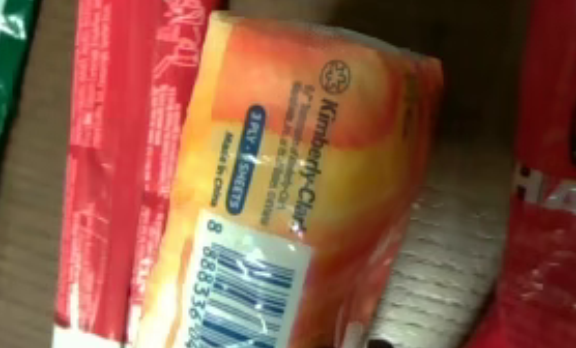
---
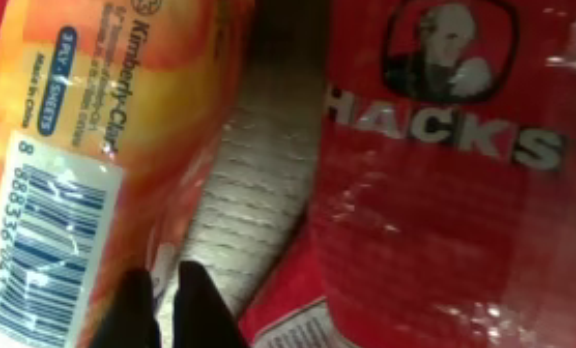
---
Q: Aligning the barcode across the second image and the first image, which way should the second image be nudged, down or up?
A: down
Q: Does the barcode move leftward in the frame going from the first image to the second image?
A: yes
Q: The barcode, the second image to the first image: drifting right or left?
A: right
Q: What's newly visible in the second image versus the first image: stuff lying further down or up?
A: down
